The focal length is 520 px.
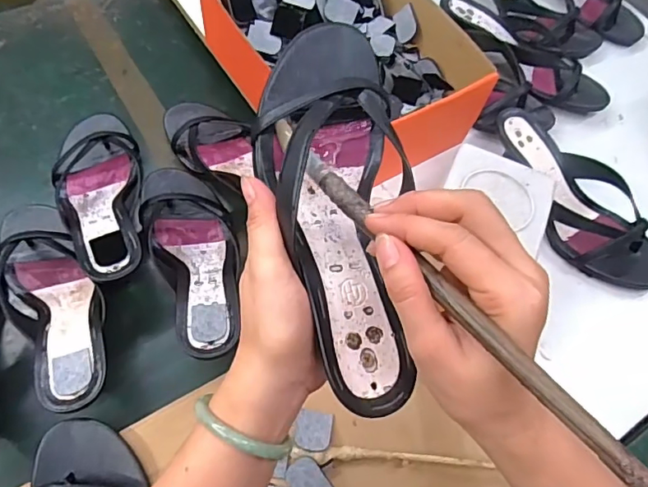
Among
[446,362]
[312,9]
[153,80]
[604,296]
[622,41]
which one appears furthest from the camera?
[622,41]

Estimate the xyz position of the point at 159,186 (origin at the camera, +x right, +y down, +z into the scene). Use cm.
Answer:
(-18.5, -6.4, 58.4)

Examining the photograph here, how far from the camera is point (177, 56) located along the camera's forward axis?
717mm

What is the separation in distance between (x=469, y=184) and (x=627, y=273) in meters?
0.216

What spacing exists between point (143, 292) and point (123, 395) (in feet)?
0.350

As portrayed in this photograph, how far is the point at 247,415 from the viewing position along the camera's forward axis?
0.894 ft

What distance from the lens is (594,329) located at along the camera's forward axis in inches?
21.18

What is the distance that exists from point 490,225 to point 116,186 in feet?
1.515

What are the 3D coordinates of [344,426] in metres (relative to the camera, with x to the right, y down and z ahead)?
(0.019, 0.164, 0.466)

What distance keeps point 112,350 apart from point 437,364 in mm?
372

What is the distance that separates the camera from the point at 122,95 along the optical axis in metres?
0.656

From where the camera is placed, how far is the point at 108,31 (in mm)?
710

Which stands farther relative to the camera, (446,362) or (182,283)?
(182,283)

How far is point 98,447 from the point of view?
417 millimetres

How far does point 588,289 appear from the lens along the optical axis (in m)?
0.548

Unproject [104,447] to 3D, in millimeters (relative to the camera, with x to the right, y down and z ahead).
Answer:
(-177, 164, 418)

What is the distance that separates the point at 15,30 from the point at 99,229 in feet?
1.256

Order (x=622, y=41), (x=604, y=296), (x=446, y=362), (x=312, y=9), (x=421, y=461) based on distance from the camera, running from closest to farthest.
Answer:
(x=446, y=362) → (x=421, y=461) → (x=604, y=296) → (x=312, y=9) → (x=622, y=41)

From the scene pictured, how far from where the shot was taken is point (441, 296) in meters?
0.246

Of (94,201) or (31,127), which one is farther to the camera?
(31,127)

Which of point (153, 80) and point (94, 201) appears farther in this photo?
point (153, 80)

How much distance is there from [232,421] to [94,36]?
0.628 m

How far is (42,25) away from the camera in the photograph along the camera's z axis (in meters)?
0.707
